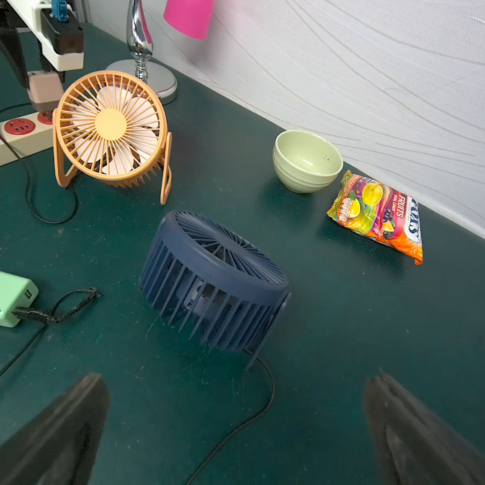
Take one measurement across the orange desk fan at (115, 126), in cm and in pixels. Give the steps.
True size ≈ 13.5 cm
Endpoints: (106, 183), (125, 74)
Size in the image = √((125 - 106)² + (183 - 74)²) = 111 px
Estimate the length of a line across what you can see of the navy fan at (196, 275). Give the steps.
True size ≈ 13.0 cm
Endpoints: (149, 250), (278, 320)
Size in the image = √((278 - 149)² + (320 - 250)²) = 147 px
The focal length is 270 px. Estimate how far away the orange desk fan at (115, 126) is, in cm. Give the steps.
Depth = focal length · true size / size in the image = 270 · 13.5 / 111 = 32.8 cm
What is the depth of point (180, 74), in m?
0.678
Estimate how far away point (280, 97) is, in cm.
59.2
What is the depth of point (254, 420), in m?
0.263
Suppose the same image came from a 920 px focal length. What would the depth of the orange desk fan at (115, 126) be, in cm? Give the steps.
Depth = focal length · true size / size in the image = 920 · 13.5 / 111 = 111.9 cm
